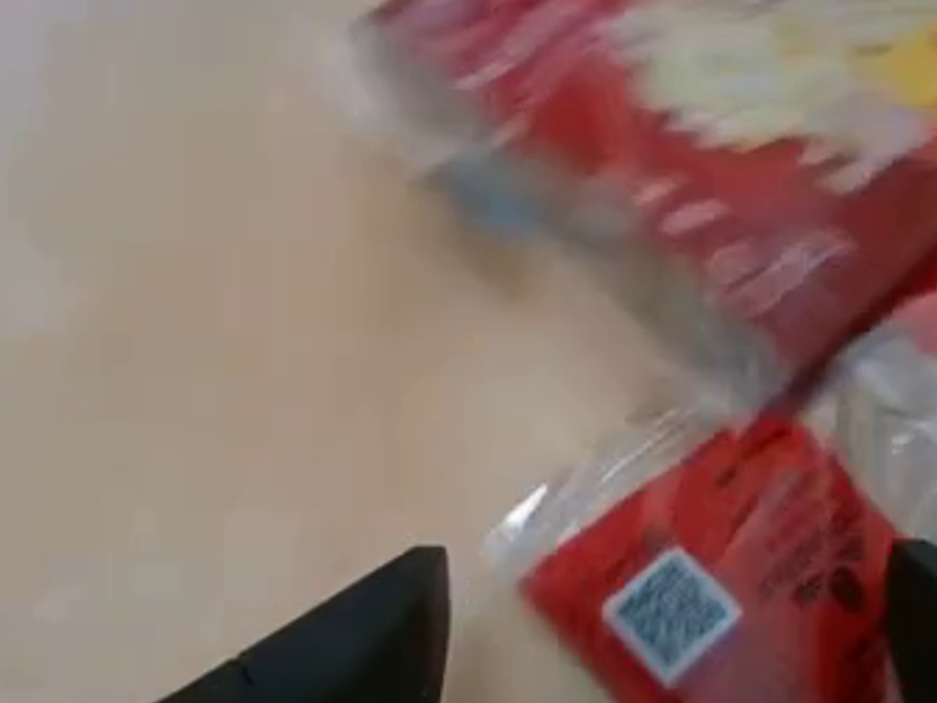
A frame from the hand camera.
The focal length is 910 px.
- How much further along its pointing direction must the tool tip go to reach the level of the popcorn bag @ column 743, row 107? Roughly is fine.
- 5 cm or so.
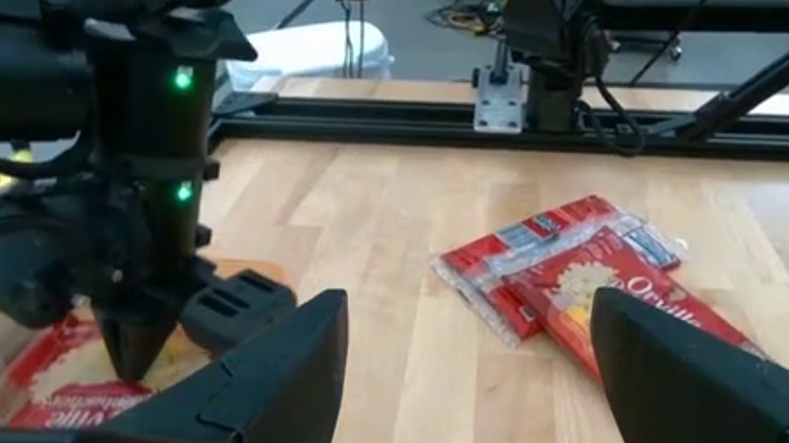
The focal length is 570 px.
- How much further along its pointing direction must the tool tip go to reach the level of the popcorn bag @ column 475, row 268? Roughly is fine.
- 30 cm or so.
